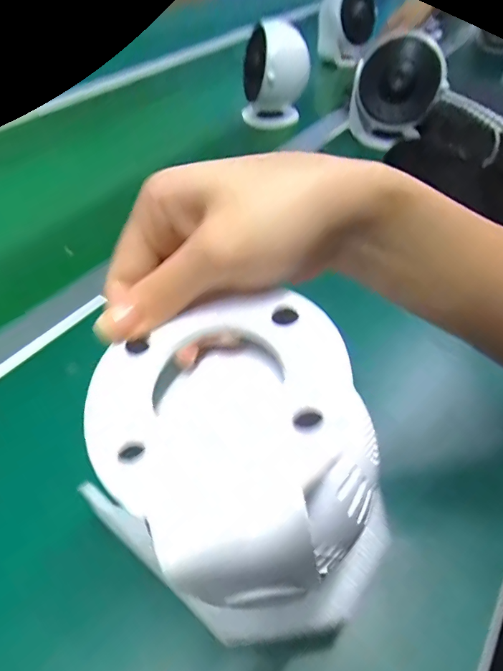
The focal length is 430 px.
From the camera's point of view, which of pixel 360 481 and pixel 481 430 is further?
pixel 481 430

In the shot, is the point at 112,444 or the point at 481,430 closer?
the point at 112,444

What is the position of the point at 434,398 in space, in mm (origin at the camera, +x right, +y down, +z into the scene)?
(128, 44, 302)

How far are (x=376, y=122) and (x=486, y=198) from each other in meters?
0.227

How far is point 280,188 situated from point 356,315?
0.086 meters

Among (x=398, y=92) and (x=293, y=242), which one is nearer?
(x=293, y=242)

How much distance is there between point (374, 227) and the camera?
0.159 metres

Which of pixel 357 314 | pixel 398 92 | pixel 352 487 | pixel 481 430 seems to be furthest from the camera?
pixel 398 92

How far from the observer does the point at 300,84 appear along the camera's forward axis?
0.630m

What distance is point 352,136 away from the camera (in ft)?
1.978

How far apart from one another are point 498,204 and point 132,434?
421mm

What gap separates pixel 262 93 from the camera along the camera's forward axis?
1.997 ft

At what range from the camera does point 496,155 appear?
1.339 ft

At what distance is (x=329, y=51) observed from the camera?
81.6cm

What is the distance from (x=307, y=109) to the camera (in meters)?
0.914

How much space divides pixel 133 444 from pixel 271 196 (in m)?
0.090

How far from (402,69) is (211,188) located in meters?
0.535

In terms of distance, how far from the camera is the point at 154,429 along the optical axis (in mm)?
136

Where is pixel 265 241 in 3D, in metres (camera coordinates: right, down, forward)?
(0.005, -0.031, 0.143)

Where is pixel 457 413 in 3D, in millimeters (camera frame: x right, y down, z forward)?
(146, 55, 308)

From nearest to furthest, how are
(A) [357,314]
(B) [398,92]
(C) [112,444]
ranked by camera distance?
1. (C) [112,444]
2. (A) [357,314]
3. (B) [398,92]

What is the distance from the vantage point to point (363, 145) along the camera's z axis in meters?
0.580

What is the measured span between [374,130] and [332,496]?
1.913 ft
